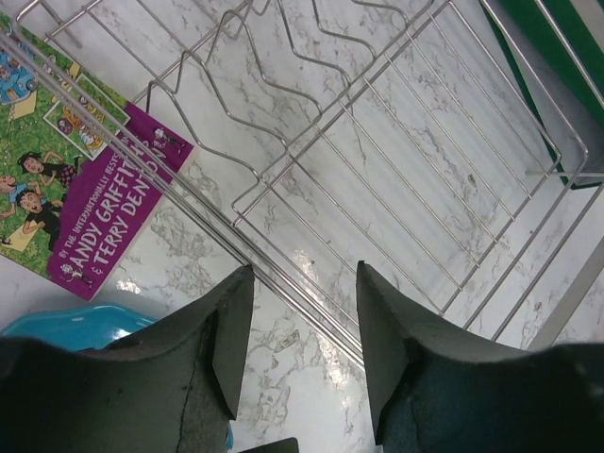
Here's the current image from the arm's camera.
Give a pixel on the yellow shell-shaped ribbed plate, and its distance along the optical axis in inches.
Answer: not visible
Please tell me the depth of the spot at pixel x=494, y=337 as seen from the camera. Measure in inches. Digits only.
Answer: 15.2
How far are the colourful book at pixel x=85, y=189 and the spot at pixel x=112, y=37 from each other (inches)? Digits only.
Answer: 4.7
